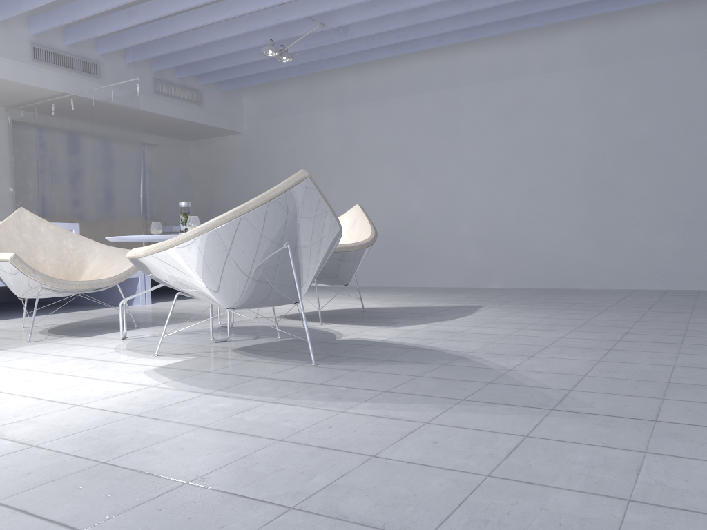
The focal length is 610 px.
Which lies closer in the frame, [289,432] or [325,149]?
[289,432]

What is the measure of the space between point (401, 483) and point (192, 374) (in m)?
1.28

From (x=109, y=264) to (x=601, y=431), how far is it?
127 inches

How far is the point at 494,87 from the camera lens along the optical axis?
6.31 meters

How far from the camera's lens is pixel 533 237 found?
6167 mm

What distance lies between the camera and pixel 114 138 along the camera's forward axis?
215 inches

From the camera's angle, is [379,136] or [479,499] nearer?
[479,499]

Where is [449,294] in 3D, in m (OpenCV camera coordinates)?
(0.89, 0.27, 5.68)

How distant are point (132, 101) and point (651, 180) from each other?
15.5 ft

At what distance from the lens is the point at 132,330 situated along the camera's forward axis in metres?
3.60

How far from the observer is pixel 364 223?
410 centimetres

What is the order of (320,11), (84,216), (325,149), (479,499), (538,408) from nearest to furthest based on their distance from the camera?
(479,499) < (538,408) < (320,11) < (84,216) < (325,149)

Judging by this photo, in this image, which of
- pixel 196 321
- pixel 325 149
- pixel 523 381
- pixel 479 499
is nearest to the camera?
pixel 479 499

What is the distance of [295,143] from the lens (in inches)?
300

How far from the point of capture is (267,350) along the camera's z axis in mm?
2724

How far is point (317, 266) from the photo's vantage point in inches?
106

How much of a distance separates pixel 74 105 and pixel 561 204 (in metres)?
4.77

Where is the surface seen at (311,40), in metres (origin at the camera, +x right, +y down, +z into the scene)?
(-0.42, -2.23, 6.07)

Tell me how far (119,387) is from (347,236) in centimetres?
234

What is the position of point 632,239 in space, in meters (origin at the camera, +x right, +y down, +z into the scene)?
(2.60, -0.24, 5.70)

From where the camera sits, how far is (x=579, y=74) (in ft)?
19.3

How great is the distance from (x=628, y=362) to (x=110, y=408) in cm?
178

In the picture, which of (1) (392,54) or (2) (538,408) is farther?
(1) (392,54)
